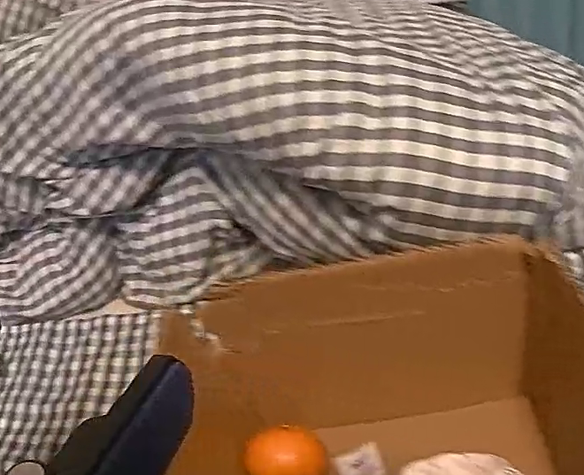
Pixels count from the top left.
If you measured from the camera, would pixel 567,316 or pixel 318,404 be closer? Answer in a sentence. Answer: Of the two, pixel 567,316 and pixel 318,404, the one nearest the camera is pixel 567,316.
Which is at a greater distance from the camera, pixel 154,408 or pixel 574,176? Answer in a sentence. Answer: Of pixel 154,408 and pixel 574,176, the one with the larger depth is pixel 574,176.
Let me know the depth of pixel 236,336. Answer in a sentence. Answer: The distance from the camera to pixel 236,336 comes out to 37.2 cm.
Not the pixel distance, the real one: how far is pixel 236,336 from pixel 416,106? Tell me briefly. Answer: distance from pixel 236,336 to pixel 416,106 is roughly 20.0 cm
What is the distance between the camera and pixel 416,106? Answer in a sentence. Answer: From the viewpoint of this photo, pixel 416,106 is 36.0 cm away.
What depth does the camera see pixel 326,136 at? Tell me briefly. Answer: Along the camera's viewing axis, pixel 326,136 is 36.5 cm out.
